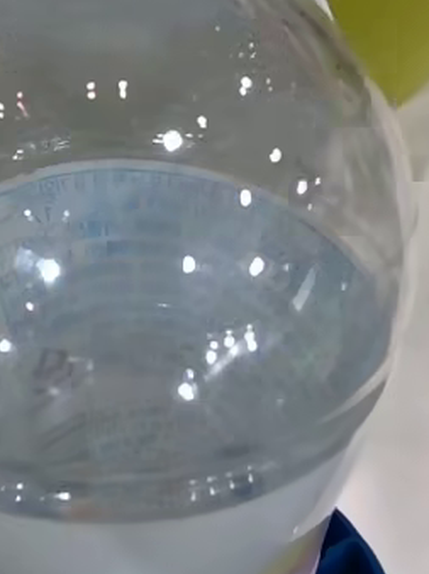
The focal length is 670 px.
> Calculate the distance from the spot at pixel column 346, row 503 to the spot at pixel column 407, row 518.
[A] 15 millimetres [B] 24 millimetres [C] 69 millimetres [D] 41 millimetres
[D]
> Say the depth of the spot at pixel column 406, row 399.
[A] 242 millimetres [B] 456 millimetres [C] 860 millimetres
[B]
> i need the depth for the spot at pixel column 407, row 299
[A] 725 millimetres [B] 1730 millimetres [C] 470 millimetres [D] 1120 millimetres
[C]
